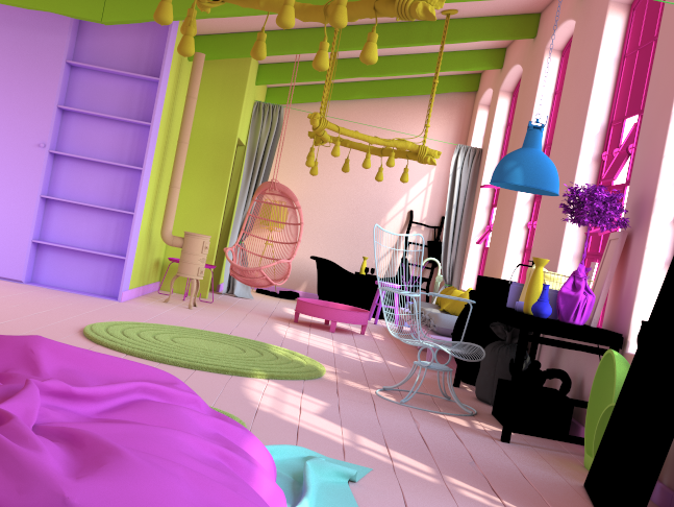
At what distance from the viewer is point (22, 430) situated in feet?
7.68

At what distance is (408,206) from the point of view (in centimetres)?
1508

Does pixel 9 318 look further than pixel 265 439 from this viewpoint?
Yes

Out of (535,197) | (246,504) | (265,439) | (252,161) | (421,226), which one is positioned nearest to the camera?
(246,504)

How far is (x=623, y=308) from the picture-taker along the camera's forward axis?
6077mm

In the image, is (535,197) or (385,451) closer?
(385,451)

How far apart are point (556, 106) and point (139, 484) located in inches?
337

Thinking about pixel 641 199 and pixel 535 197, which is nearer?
pixel 641 199

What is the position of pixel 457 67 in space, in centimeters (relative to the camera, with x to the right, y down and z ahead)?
(169, -259, 1285)

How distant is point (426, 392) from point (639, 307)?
2048 mm

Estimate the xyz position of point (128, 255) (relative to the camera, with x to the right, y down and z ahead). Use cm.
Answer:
(-216, 2, 960)

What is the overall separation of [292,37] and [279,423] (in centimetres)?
661

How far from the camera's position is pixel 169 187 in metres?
10.4

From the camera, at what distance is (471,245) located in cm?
1286

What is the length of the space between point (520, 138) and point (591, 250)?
124 inches

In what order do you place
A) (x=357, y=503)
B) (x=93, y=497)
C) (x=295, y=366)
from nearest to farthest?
(x=93, y=497) → (x=357, y=503) → (x=295, y=366)

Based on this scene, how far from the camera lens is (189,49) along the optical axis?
5311 millimetres

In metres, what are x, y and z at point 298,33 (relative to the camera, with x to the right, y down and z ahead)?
(-0.45, -2.56, 10.79)

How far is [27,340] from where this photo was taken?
344cm

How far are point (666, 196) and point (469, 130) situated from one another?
9.30 metres

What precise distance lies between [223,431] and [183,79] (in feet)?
26.1

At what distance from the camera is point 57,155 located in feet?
32.1

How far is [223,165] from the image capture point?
38.6 feet
